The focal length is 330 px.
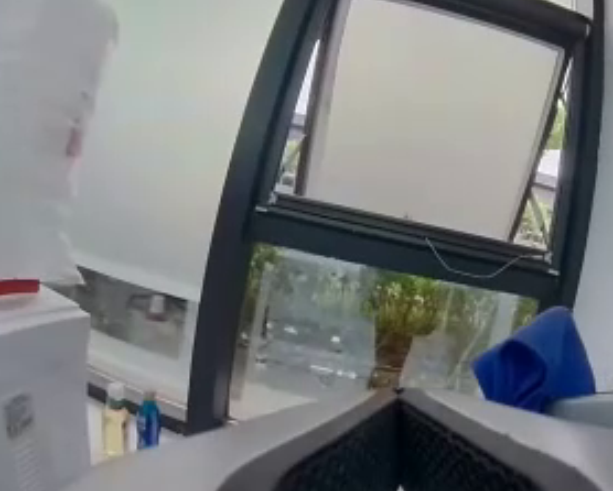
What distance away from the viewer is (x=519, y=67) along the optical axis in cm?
86.1

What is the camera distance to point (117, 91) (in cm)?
106.4

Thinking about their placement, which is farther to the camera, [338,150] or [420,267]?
[338,150]

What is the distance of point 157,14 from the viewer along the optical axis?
1042 mm

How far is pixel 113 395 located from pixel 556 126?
1.524m

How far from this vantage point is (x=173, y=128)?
1.015 metres

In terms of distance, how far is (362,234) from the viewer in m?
0.833

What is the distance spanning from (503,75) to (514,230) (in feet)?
1.786

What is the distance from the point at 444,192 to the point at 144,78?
3.532 feet

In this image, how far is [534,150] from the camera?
0.924 metres

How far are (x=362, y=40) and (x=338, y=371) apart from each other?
3.558 feet

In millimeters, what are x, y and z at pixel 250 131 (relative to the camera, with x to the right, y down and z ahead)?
(-151, -290, 849)

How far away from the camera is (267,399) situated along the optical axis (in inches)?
42.51

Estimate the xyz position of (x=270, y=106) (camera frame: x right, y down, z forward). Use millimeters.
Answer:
(-104, -354, 840)

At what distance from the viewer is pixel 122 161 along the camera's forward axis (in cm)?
105.3

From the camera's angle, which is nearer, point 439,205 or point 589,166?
point 589,166

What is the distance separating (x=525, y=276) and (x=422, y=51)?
2.569ft

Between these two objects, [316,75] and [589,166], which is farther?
[316,75]

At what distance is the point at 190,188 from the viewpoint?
0.999m

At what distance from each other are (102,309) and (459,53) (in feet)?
4.947

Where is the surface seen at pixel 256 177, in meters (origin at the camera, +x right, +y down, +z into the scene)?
(-0.130, -0.174, 0.868)
